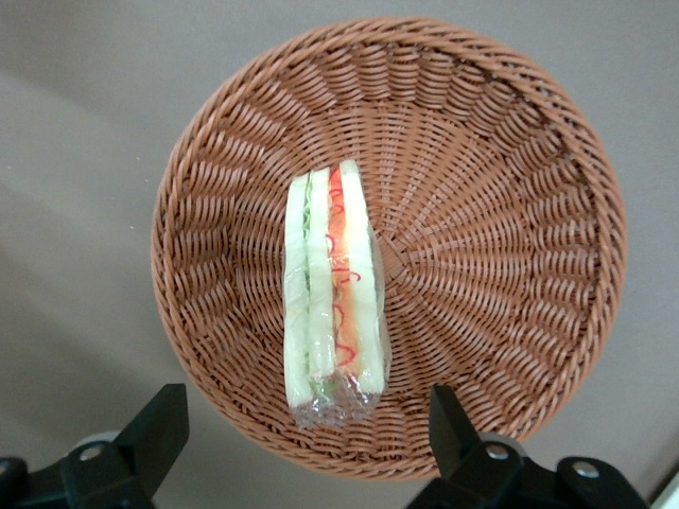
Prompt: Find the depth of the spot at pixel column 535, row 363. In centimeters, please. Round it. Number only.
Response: 28

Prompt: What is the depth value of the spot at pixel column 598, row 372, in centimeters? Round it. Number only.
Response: 32

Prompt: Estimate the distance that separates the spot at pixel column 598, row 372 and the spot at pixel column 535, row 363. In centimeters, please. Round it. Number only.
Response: 8

